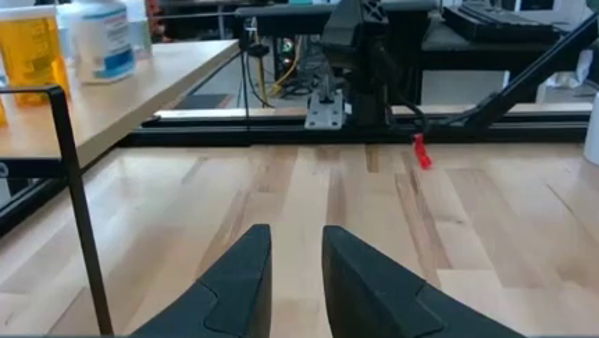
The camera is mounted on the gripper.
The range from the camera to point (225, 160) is 23.0in.
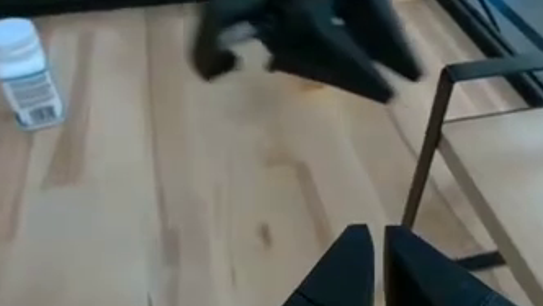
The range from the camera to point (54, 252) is 15.2in.
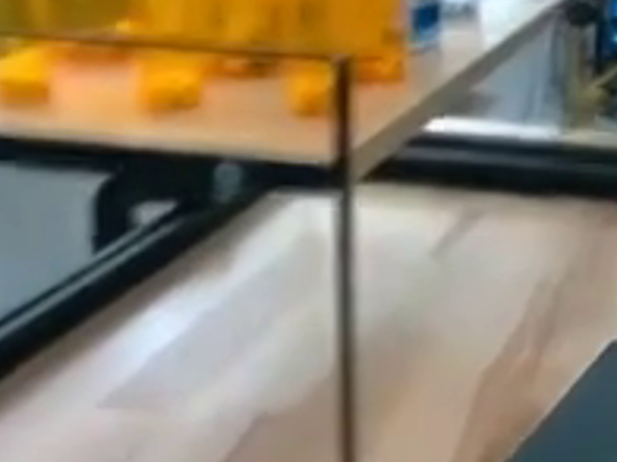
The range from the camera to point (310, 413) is 18.5in.
